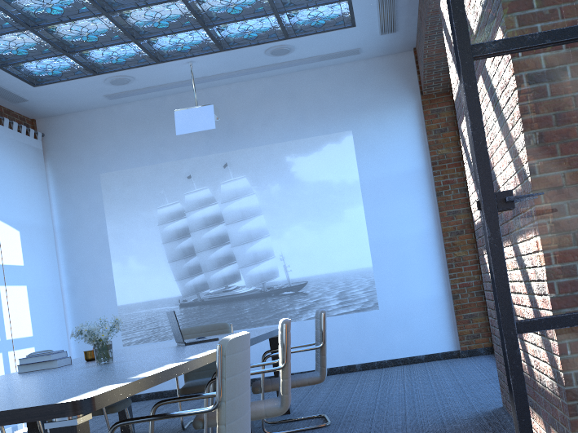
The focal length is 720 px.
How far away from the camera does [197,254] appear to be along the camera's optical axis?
9645mm

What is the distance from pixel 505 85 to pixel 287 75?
7.69m

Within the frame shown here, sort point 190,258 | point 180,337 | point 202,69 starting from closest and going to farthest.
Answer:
point 180,337 < point 202,69 < point 190,258

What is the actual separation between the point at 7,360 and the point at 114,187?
2.74 meters

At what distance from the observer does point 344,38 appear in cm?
868

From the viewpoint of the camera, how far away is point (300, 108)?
9.62m

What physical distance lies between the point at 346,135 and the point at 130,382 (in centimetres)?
700

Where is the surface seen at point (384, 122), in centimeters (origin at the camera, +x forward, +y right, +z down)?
(943, 124, -121)

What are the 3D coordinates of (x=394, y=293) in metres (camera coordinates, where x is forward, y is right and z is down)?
(9.21, 1.36, 0.99)

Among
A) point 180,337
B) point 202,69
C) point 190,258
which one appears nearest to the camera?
point 180,337

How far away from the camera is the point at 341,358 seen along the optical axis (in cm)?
923

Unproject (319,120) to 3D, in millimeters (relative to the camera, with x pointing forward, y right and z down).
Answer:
(9565, 410, -1257)

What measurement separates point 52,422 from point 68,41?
5.97m

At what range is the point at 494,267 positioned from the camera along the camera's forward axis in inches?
82.1

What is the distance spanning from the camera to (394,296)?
9.20 metres

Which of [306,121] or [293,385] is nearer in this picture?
[293,385]

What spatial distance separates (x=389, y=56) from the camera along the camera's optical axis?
9.50 m

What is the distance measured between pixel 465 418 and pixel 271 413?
5.25 ft

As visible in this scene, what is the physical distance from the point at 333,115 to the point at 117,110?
2933mm

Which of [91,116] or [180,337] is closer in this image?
[180,337]

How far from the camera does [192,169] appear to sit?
32.0 feet

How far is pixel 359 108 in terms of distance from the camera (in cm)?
950

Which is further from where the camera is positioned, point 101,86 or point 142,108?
point 142,108
